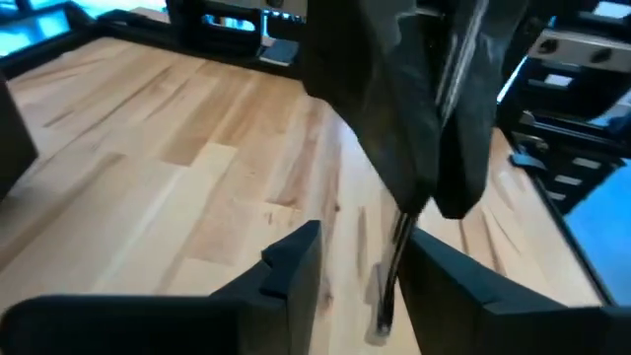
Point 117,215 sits 0.290 m from the camera.
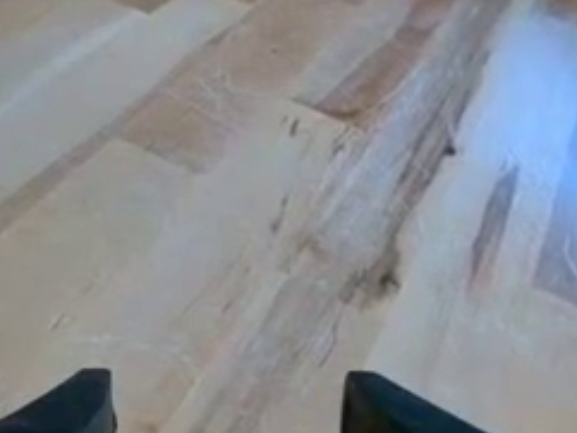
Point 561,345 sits 0.301 m from the camera.
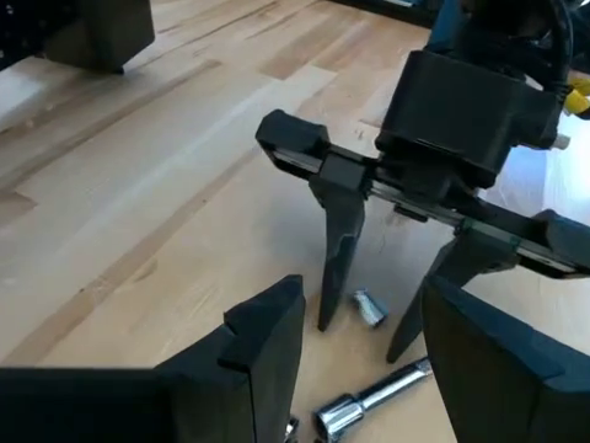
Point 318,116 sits 0.369 m from the camera.
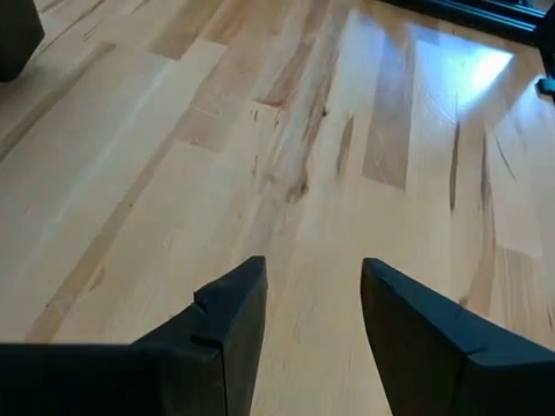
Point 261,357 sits 0.249 m from the camera.
